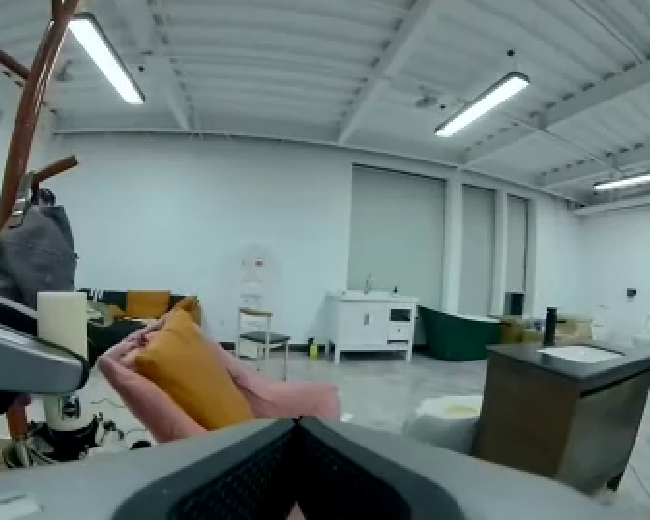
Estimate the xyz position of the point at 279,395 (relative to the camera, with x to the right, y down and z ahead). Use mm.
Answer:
(-160, 490, 982)

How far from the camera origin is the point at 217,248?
333.1 centimetres

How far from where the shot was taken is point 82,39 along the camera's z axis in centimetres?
131.3

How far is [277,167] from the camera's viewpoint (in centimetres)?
354.7

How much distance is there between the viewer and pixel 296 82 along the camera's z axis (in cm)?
265.2

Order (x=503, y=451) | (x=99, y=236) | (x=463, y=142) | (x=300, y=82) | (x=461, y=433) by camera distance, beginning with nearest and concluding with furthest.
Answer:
(x=503, y=451)
(x=461, y=433)
(x=300, y=82)
(x=99, y=236)
(x=463, y=142)

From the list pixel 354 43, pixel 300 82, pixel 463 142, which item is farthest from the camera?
pixel 463 142

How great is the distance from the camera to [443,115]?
304.7 centimetres

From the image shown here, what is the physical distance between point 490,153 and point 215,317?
402.5 centimetres

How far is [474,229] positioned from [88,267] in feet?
17.687

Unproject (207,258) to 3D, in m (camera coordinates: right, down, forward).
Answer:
(-1.385, -0.032, 3.299)

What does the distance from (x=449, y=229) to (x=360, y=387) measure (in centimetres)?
269.9

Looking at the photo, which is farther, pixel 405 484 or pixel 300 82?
pixel 300 82

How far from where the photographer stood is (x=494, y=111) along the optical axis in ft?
9.152

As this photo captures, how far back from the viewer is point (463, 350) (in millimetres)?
3478

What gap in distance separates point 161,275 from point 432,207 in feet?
12.314

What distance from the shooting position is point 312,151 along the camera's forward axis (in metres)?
3.665

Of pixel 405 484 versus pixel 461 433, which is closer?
pixel 405 484

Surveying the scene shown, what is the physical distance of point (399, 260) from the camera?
3966 millimetres

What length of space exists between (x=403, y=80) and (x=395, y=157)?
4.990 feet

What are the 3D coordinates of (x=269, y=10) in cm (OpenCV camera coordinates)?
(-36.4, -180.1, 173.0)

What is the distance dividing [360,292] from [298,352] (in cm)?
108.5

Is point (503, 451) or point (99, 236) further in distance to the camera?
point (99, 236)
